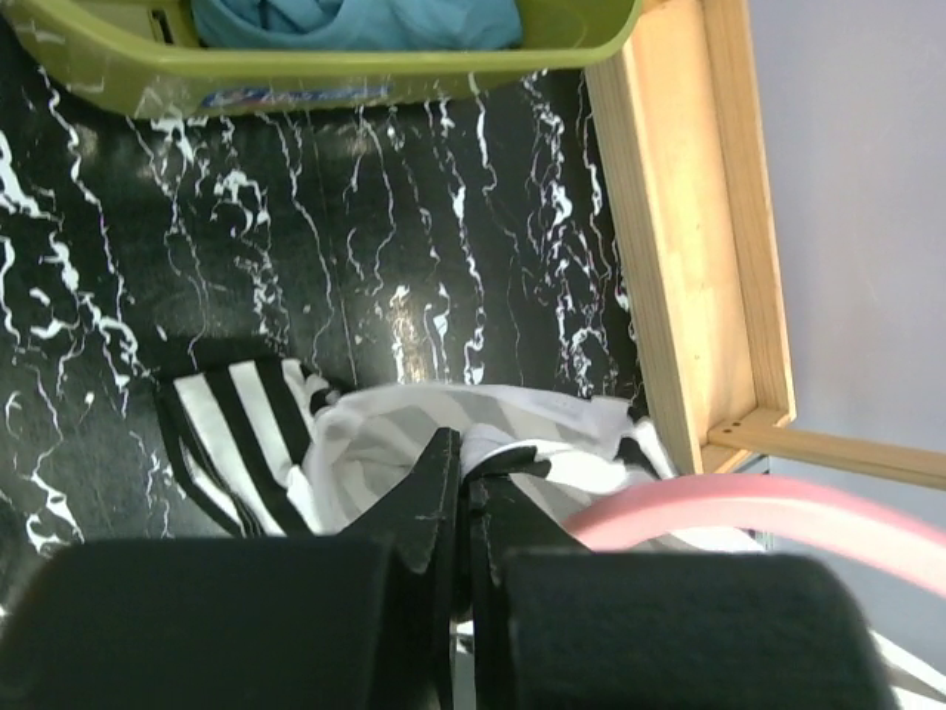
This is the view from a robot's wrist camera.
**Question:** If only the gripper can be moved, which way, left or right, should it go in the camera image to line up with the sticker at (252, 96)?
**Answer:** Left

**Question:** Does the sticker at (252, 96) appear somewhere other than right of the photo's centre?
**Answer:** Yes

